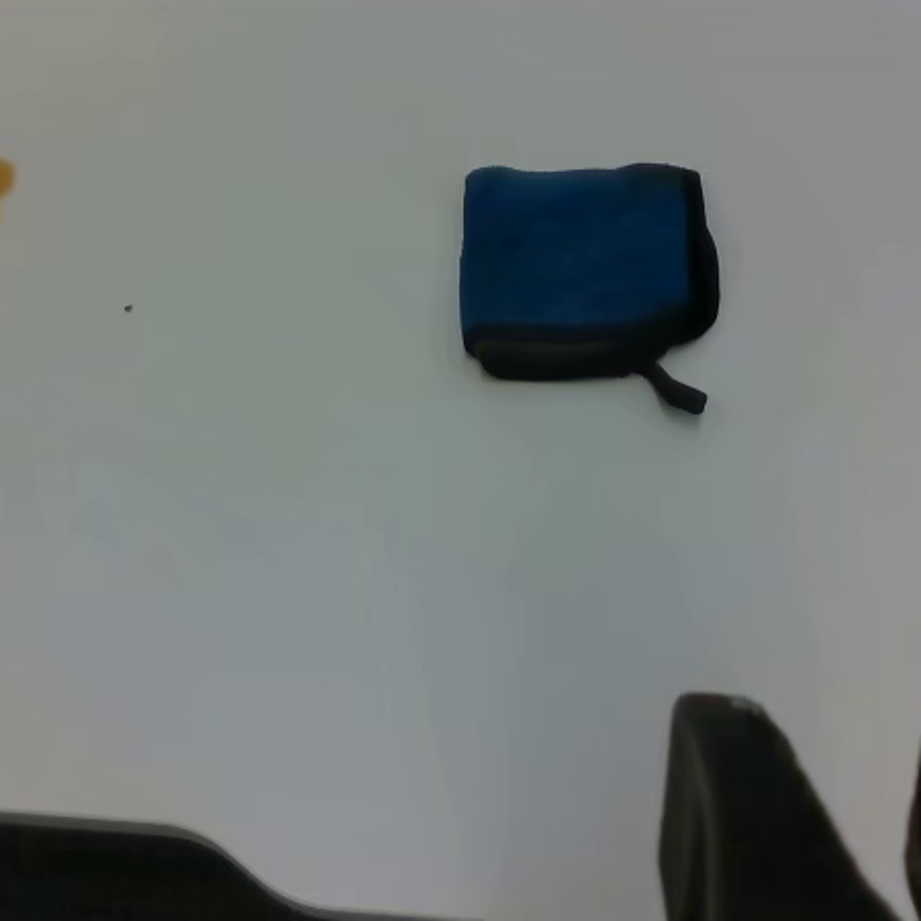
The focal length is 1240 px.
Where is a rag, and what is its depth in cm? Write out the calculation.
Location: (583, 270)
Endpoints: (460, 288), (717, 288)
Size in pixels = 717 - 460 = 257 px
Real size ≈ 11.6 cm
Depth = focal length × real size / size in pixels = 1240 × 11.6 / 257 = 56.0 cm
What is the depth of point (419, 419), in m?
0.554
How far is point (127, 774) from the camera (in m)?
0.479
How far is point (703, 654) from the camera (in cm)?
48.9
